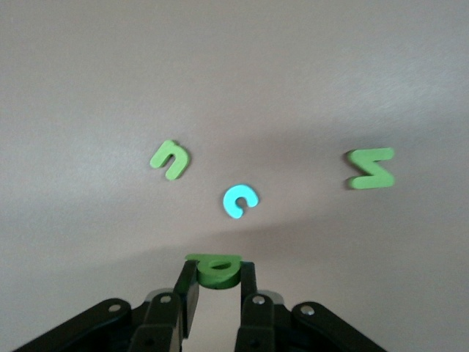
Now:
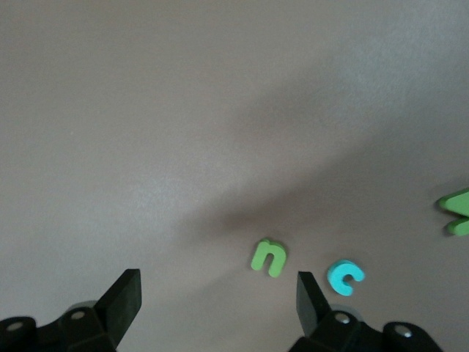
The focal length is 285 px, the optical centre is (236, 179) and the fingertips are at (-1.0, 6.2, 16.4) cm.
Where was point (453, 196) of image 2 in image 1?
[361, 149]
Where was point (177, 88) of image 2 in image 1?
out of view
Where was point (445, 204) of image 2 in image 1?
[351, 155]
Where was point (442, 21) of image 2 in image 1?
out of view
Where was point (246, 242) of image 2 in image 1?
[152, 138]
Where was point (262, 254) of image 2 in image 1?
[165, 152]
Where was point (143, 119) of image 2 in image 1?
out of view
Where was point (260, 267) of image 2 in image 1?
[159, 166]
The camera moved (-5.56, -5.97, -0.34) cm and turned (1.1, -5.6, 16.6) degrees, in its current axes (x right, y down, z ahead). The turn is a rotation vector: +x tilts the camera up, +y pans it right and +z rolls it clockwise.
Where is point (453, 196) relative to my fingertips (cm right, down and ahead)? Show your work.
In image 1: (361, 149)
Lens distortion: small
Without the rotation = (361, 149) rotated by (-1.1, 5.6, -16.6) degrees = (381, 113)
Parallax in y = 113 - 196 = -83 px
Pixels from centre = 113 - 179 = -66 px
Depth = (focal length * move down - pixels from centre * move ahead) / parallax = (285 * (-5.97) - (-66) * (-0.34)) / (-83) = (-1701.45 - 22.44) / (-83) = -1723.89 / (-83) = 20.8 cm
Right of the camera: about 16.1 cm
Down from the camera: about 1.3 cm
From the fingertips = (right, down, depth) - fingertips = (16.1, 1.3, 20.8) - (-1.0, 6.2, 16.4) = (17.1, -4.9, 4.4) cm
Between the fingers? no
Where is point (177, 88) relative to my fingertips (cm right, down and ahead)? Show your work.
In image 1: out of view, so can't triangulate
Estimated depth: about 21.8 cm
Right of the camera = (x - centre x) * depth / focal length = (177 - 236) * 21.8 / 285 = -4.5 cm
Down from the camera = (y - centre y) * depth / focal length = (88 - 179) * 21.8 / 285 = -7.0 cm
From the fingertips = (right, down, depth) - fingertips = (-4.5, -7.0, 21.8) - (-1.0, 6.2, 16.4) = (-3.5, -13.2, 5.4) cm
Between the fingers? no
